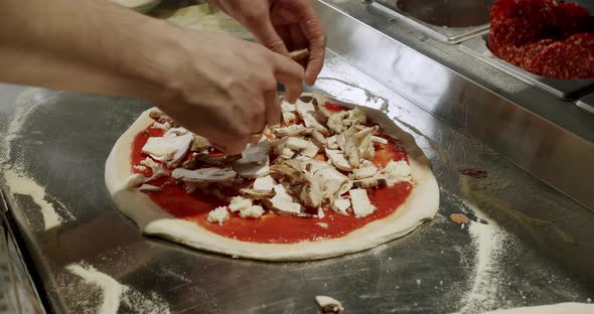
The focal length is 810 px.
The pizza dough @ (250,250) — real length in centimeters? approx. 30.0 cm
From where this photo was taken, how far away is the pizza dough @ (250,250) in centimeters? approx. 72.0 cm
